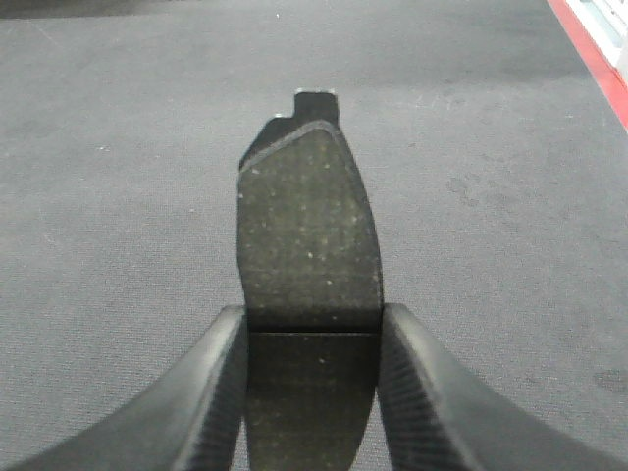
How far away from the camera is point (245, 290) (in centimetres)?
11.8

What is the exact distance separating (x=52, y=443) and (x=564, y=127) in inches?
22.54

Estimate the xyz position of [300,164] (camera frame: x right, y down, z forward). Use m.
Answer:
(-0.003, -0.013, 0.116)

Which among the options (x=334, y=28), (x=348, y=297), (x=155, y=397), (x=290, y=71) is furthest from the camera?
(x=334, y=28)

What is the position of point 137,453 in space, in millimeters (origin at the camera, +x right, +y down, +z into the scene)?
(-23, 31, 64)

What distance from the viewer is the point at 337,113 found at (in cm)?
11.8

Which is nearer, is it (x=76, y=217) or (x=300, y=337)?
(x=300, y=337)

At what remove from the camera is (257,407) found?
12.4cm

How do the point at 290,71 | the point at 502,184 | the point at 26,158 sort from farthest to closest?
the point at 290,71, the point at 26,158, the point at 502,184

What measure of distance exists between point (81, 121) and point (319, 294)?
24.91 inches

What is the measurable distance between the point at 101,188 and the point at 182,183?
3.54 inches

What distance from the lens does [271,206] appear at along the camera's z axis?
11.6 centimetres

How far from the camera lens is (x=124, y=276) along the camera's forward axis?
0.444 metres

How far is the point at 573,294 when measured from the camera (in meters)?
0.390

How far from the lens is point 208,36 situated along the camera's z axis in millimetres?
820

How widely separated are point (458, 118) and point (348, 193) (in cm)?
51.0

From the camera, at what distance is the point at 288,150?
0.115m

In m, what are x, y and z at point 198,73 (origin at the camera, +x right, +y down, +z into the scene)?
(-0.170, -0.219, 0.724)

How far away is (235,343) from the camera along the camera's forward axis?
106 millimetres

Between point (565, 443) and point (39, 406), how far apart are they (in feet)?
1.282

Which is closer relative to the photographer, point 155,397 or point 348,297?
point 155,397

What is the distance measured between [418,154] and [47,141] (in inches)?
18.14

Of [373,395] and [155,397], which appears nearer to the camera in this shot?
[155,397]
